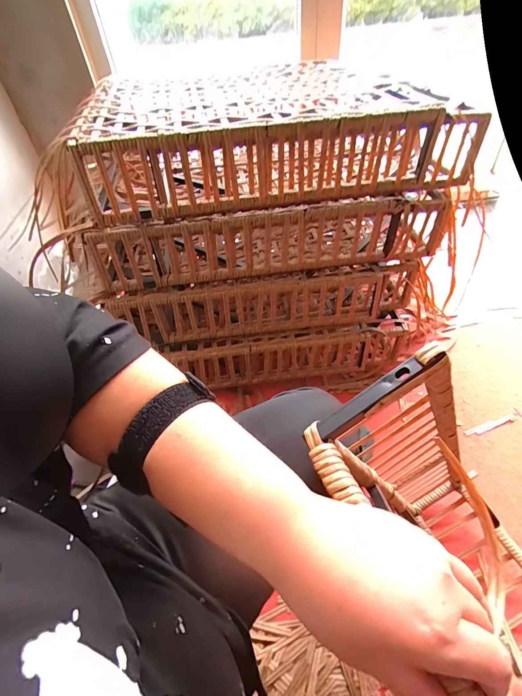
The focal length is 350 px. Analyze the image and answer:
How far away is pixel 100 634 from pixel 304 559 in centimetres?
10.2

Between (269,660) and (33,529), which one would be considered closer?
(33,529)

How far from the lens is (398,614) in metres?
0.163

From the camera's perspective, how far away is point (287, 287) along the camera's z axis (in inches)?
30.98

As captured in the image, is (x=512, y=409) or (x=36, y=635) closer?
(x=36, y=635)

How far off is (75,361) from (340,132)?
59.0cm

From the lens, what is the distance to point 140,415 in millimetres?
223

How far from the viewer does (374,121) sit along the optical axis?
60.8 centimetres

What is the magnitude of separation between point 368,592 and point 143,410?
0.518 ft

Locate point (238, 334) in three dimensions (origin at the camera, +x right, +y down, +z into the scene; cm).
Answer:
(-5.6, -3.2, 85.9)

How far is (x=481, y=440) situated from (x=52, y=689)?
38.11 inches

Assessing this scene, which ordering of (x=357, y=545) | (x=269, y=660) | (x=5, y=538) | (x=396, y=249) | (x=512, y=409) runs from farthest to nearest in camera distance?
1. (x=512, y=409)
2. (x=396, y=249)
3. (x=269, y=660)
4. (x=357, y=545)
5. (x=5, y=538)

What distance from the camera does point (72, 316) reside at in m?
0.239

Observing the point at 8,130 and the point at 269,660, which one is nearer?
the point at 269,660

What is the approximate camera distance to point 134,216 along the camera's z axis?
64.7cm

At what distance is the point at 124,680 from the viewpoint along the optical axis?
164 millimetres

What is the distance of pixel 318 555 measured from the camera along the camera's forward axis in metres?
0.186

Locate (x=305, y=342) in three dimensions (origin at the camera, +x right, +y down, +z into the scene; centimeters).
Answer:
(10.9, -1.3, 87.0)

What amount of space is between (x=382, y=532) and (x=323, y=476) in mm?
73

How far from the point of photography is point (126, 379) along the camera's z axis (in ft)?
0.753

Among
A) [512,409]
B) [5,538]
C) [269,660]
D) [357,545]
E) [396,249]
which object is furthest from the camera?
[512,409]

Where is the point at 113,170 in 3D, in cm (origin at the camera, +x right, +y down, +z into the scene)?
(-31.8, -38.3, 76.5)

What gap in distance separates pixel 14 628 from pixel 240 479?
11.2cm
